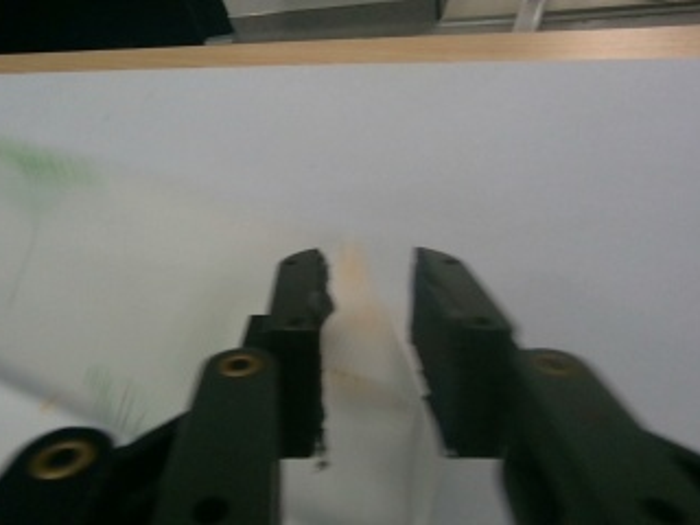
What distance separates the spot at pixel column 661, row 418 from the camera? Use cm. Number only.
13.4
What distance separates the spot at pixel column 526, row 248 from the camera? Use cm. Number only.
17.3
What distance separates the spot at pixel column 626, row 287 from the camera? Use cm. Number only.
15.5
